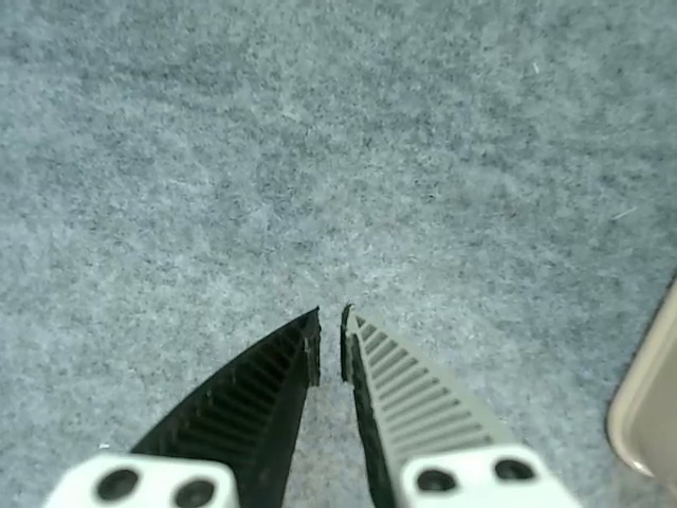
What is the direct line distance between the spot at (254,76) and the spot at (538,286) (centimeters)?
around 10.0 cm
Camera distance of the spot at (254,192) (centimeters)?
around 13.8 cm
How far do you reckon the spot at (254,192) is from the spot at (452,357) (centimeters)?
around 7.7 cm
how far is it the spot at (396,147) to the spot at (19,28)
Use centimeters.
around 11.1 cm
